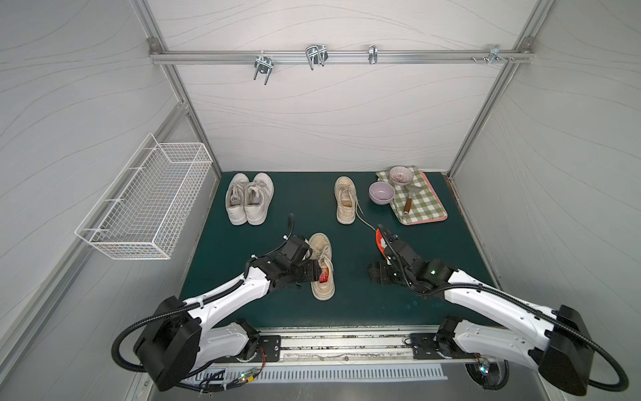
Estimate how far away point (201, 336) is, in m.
0.416
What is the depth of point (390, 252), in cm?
60.9
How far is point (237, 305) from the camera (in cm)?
50.9
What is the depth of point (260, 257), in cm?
64.9
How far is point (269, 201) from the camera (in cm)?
110.9
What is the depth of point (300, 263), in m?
0.707
